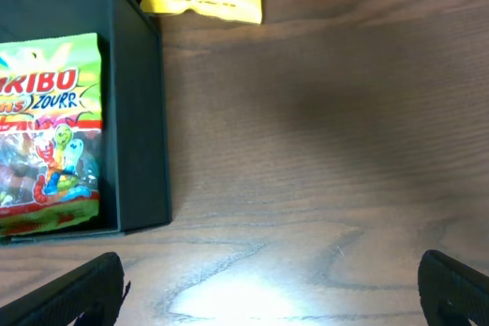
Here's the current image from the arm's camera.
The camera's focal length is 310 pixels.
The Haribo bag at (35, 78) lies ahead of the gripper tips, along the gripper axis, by 209 millimeters.
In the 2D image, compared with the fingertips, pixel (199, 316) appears lower.
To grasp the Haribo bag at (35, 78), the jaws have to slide left.
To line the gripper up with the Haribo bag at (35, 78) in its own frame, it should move 212 millimeters left and 30 millimeters up.
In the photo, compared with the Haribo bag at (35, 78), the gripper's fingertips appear lower.
